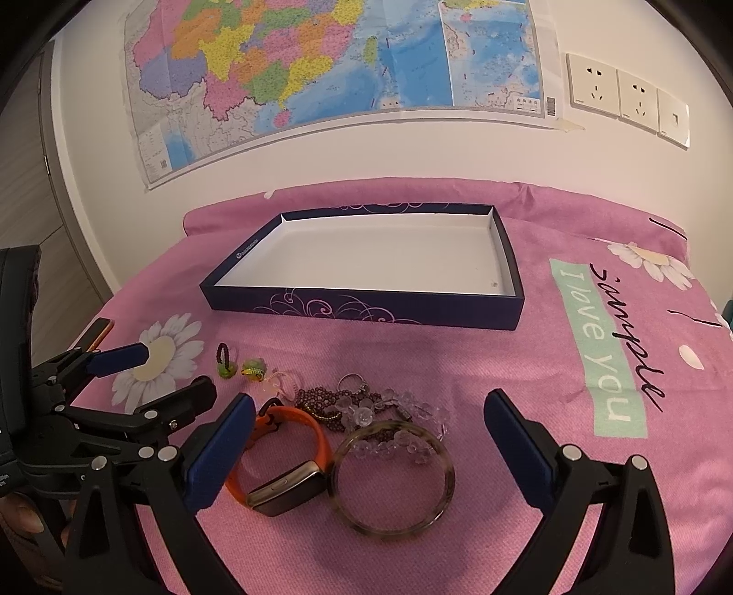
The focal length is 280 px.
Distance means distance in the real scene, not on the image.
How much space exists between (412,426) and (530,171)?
395 millimetres

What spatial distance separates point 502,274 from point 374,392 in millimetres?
164

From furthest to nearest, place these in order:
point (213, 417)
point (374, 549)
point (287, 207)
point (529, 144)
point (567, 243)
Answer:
point (287, 207), point (529, 144), point (567, 243), point (213, 417), point (374, 549)

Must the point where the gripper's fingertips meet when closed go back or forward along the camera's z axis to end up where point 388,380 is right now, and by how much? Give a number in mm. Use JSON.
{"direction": "forward", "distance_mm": 49}

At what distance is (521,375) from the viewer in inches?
6.36

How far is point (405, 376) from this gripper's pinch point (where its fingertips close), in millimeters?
54

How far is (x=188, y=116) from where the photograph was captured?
393 mm

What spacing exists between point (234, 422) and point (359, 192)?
0.40 metres

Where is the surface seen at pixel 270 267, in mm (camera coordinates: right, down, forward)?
(-116, -59, 317)

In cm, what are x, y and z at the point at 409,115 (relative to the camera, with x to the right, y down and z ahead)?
(6.0, -29.4, 32.9)

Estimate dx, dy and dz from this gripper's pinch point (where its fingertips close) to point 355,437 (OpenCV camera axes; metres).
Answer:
(-0.008, 0.027, 0.008)

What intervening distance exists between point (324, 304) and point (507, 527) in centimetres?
19.9

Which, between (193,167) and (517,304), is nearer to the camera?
(517,304)

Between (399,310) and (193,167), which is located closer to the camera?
(399,310)

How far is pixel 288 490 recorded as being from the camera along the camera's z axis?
10.9 centimetres

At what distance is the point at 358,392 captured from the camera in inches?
6.80

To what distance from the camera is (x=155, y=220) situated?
24.82 inches

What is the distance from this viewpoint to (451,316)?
19.8cm

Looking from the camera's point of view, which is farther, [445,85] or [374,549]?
[445,85]

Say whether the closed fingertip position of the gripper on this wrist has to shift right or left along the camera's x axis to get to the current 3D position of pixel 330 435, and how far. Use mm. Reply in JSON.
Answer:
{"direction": "left", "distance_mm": 23}

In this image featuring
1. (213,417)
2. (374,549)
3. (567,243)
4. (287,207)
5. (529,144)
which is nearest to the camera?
(374,549)

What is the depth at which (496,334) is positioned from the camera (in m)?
0.19

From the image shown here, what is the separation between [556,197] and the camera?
317mm

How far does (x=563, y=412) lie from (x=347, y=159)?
1.452 feet

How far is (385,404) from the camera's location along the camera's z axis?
0.16 meters

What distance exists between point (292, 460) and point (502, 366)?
0.474 feet

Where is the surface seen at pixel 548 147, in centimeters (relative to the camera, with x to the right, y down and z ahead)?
(26.0, -24.6, 28.8)
